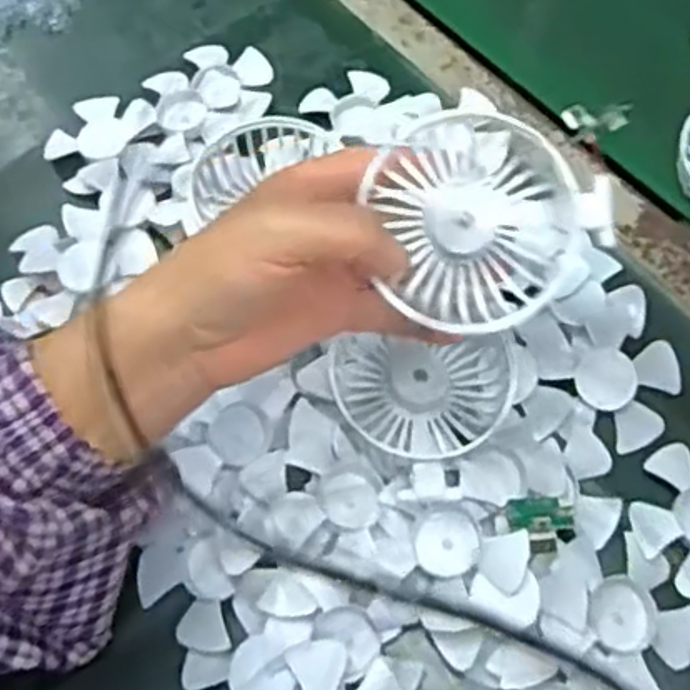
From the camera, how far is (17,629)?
406 millimetres

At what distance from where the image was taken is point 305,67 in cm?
61.3

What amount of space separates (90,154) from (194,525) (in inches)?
9.74

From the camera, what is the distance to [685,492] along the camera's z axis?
0.475m

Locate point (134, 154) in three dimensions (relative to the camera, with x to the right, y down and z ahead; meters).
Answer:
(-0.130, -0.119, 0.584)

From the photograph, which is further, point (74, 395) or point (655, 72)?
point (655, 72)

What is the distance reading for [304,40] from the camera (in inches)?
24.51

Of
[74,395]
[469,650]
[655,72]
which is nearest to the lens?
[74,395]

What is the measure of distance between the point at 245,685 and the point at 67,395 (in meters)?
0.171

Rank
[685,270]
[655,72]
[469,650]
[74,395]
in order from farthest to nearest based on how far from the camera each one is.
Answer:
[655,72], [685,270], [469,650], [74,395]

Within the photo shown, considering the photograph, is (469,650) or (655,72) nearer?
(469,650)

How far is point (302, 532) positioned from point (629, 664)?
15.7cm

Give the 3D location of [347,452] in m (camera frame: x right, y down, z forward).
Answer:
(0.002, 0.049, 0.478)

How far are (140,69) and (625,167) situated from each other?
0.321 meters

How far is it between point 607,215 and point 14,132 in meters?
0.415

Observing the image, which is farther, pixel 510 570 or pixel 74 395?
pixel 510 570

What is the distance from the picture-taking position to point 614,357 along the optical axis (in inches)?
19.66

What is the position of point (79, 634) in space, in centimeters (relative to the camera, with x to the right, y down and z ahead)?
(-10.4, 11.0, 41.2)

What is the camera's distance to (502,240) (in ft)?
1.327

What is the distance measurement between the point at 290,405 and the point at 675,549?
0.657 feet

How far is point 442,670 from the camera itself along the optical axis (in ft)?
1.554

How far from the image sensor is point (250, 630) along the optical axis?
470 mm

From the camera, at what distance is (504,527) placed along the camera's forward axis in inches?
18.05
